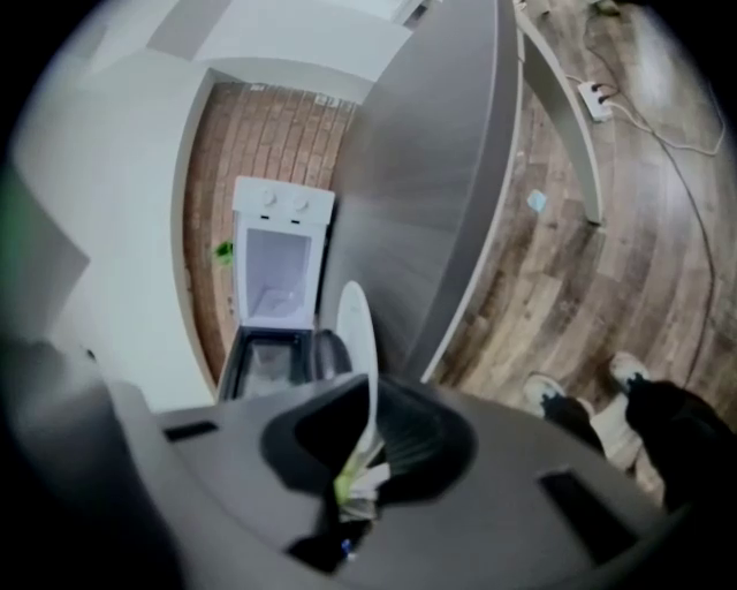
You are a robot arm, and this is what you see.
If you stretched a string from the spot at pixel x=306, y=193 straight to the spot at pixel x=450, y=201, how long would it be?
398 mm
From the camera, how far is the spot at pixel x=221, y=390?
288 mm
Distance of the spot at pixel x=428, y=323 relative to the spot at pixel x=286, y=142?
928 mm
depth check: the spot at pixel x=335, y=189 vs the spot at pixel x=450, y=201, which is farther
the spot at pixel x=335, y=189
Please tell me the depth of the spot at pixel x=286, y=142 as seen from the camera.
582 mm
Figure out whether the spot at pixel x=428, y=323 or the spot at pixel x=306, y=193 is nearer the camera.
the spot at pixel x=428, y=323
